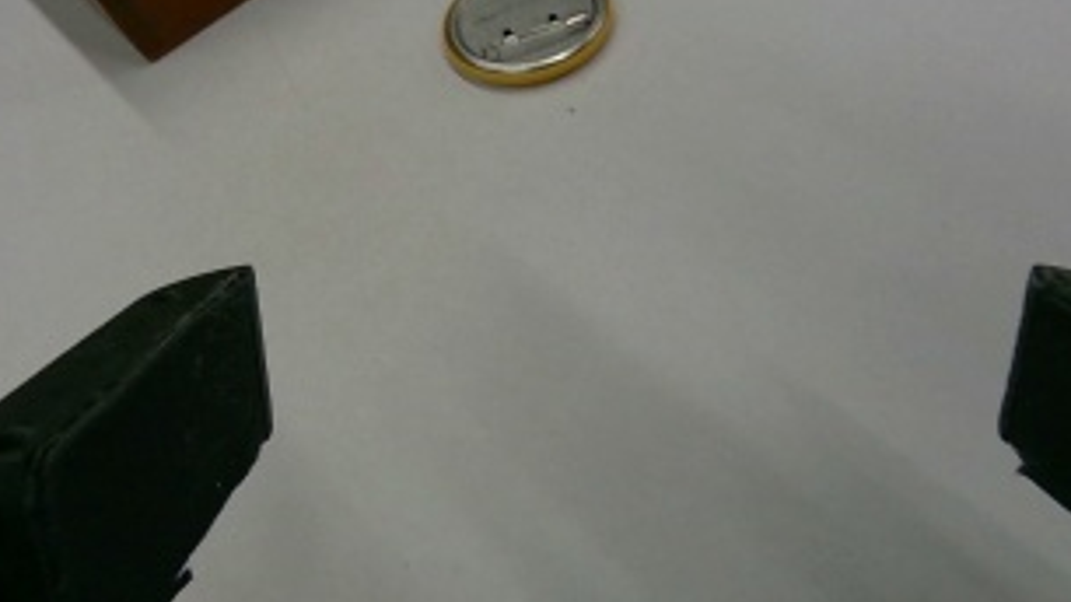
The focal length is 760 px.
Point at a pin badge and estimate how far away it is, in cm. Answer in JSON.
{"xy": [530, 19], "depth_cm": 19.2}
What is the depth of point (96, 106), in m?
0.204
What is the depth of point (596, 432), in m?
0.135
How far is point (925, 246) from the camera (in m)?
0.146
